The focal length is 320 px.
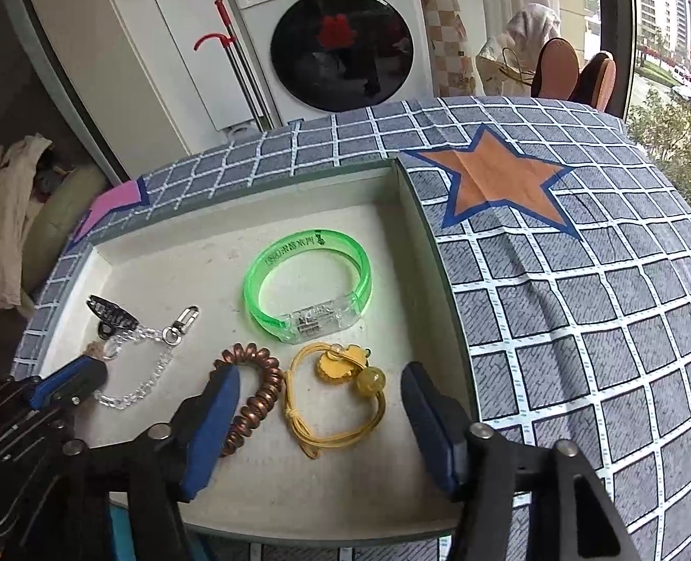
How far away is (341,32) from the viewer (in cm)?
83.1

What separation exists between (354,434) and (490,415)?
65 millimetres

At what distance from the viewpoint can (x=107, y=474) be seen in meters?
0.052

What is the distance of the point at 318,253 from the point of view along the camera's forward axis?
206 mm

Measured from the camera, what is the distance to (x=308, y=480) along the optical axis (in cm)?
12.3

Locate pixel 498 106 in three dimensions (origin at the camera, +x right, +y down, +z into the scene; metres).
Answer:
(0.181, -0.201, 0.297)

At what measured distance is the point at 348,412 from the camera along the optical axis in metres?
0.141

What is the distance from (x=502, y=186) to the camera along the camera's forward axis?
0.220 m

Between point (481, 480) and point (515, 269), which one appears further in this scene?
point (515, 269)

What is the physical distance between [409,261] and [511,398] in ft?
0.321

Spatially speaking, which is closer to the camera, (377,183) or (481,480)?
(481,480)

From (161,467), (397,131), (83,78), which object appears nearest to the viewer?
(161,467)

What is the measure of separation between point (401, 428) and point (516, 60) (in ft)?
2.942

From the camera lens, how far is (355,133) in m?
0.306

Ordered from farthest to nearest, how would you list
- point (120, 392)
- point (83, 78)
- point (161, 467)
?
point (83, 78) > point (120, 392) > point (161, 467)

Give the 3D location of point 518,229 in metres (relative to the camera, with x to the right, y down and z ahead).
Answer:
(0.117, -0.034, 0.191)

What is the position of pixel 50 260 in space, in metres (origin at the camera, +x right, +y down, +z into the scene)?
(-0.882, -0.068, 0.646)

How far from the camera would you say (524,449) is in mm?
71

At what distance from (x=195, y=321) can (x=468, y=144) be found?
10.69 inches

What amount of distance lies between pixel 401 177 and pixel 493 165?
10.0 cm

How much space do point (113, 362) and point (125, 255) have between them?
115 millimetres

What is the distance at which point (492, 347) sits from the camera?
0.487 ft

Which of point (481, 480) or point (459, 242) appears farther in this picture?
point (459, 242)
